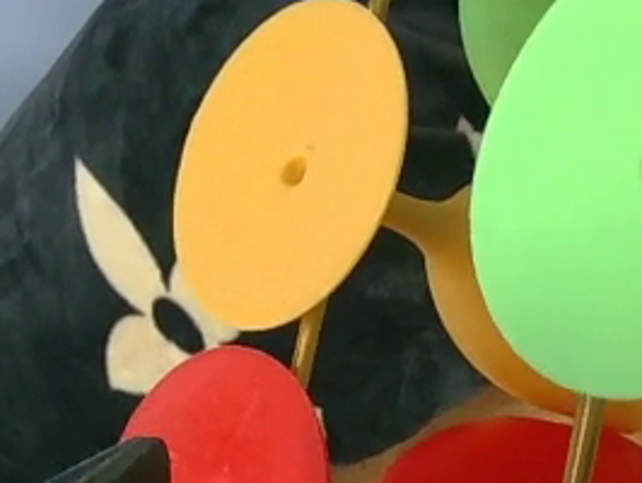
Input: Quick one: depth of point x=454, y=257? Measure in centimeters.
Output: 23.6 centimeters
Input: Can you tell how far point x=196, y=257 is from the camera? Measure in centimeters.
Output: 21.5 centimeters
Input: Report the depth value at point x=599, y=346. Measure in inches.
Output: 5.3 inches
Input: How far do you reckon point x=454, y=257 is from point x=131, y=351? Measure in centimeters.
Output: 33.6 centimeters
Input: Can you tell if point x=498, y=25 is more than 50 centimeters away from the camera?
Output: no
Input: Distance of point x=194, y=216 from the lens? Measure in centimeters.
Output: 22.1 centimeters
